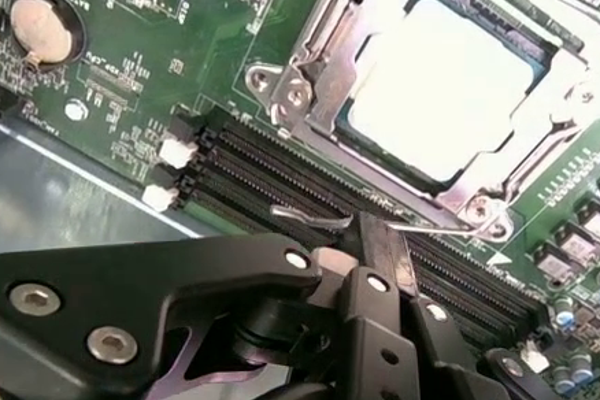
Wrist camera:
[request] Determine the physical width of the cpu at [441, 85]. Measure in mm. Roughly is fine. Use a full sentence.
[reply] The cpu at [441, 85] measures 42mm across.
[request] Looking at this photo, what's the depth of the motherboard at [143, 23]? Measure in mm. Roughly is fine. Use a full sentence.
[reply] The z-distance from the camera to the motherboard at [143, 23] is 168mm.
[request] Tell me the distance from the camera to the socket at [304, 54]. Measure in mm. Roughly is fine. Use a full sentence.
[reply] In this image, the depth of the socket at [304, 54] is roughly 158mm.
